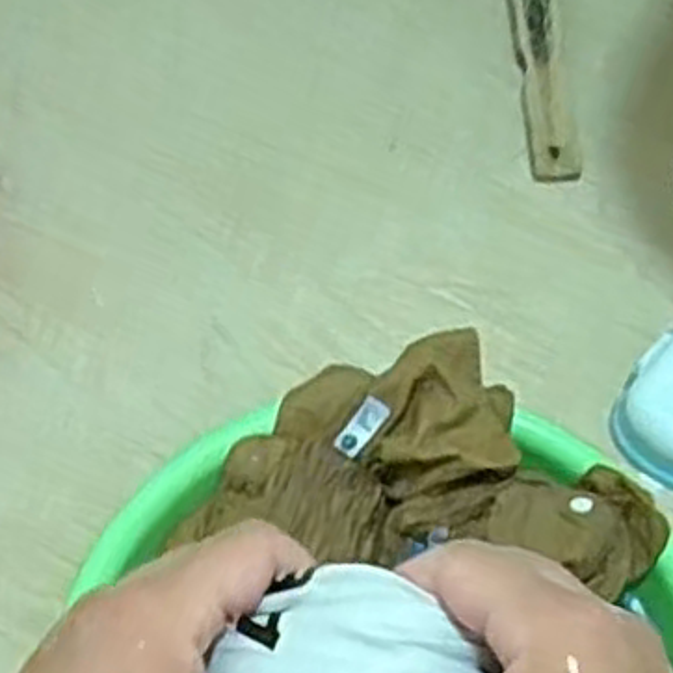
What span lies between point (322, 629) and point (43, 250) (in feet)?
2.164

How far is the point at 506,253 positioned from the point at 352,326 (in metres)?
0.137

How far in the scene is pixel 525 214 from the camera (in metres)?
0.939

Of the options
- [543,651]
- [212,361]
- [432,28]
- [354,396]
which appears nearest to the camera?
[543,651]

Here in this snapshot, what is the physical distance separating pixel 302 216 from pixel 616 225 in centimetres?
25.1

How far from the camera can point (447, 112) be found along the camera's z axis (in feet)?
3.304

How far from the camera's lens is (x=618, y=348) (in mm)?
873

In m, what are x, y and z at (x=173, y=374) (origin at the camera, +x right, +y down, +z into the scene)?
(-0.118, 0.029, 0.876)

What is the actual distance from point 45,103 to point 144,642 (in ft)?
2.546

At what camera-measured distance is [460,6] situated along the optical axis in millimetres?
1069

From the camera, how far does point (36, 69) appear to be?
1.034 metres

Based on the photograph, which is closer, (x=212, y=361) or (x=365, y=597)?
(x=365, y=597)

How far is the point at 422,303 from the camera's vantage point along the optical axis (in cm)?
90.2

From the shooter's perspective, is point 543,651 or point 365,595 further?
point 365,595

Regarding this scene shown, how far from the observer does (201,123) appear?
3.357 feet

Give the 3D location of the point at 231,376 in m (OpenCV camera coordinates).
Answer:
(-0.077, 0.030, 0.878)

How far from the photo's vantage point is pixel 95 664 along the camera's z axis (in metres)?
0.314

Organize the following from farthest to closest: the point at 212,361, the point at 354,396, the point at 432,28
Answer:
the point at 432,28
the point at 212,361
the point at 354,396

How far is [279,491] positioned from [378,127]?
1.364 feet

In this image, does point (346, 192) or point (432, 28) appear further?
point (432, 28)

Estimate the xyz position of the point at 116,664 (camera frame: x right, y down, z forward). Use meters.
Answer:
(-0.058, 0.087, 0.312)

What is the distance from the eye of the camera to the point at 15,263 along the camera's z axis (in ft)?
3.017

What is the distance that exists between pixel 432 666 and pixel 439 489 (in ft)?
1.230
